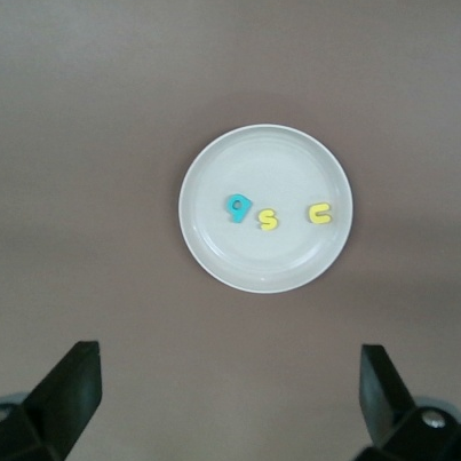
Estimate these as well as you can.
what depth is the beige plate at column 267, row 151 at -> Seen from the camera, the beige plate at column 267, row 151 lies at a depth of 51 centimeters.
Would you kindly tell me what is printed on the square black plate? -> The plate is actually round and whitish, not square and black.
If I want the fingers aimed exactly at the beige plate at column 267, row 151, how do I shift them without going forward? -> Lining up the fingers on the beige plate at column 267, row 151 means moving them 2 centimeters right and 7 centimeters up.
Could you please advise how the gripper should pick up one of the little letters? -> Pinch it gently by its edges
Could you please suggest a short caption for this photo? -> Robot gripper above a tabletop scene
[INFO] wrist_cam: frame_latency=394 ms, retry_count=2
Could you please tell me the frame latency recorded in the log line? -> 394 ms
